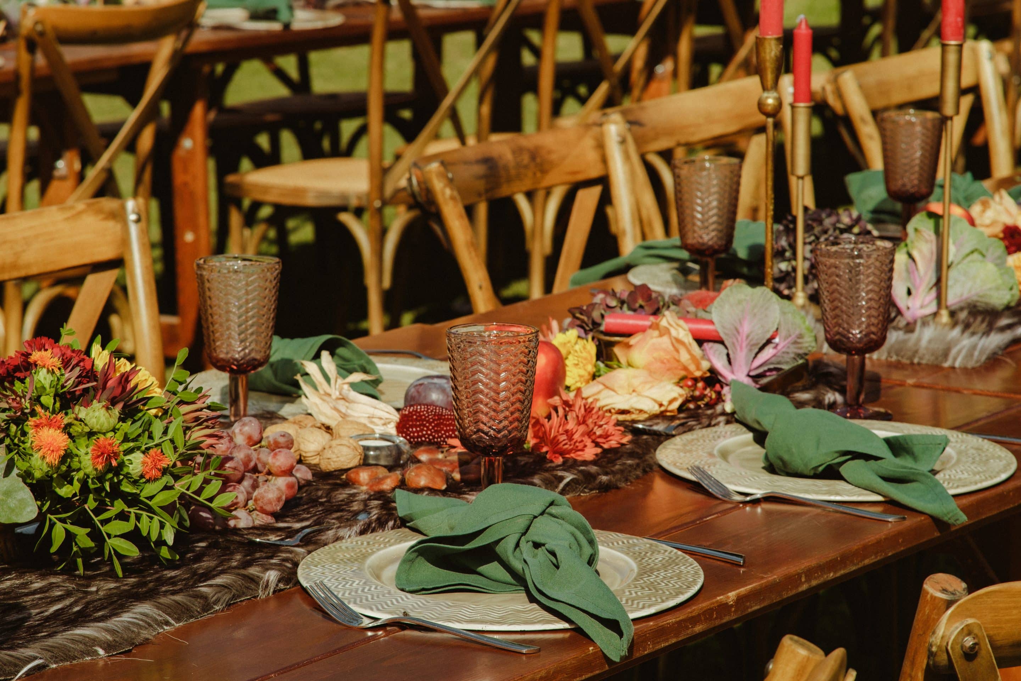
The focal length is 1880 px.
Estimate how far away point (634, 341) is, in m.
1.901
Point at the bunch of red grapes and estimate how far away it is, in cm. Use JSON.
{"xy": [253, 476], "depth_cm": 160.7}
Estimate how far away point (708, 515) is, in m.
1.607
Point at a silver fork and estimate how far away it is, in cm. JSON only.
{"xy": [361, 622], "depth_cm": 138.7}
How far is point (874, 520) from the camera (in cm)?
158.6
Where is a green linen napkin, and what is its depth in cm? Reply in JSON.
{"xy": [513, 555], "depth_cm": 142.4}
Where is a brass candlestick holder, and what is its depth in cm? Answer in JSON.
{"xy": [948, 159], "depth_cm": 211.2}
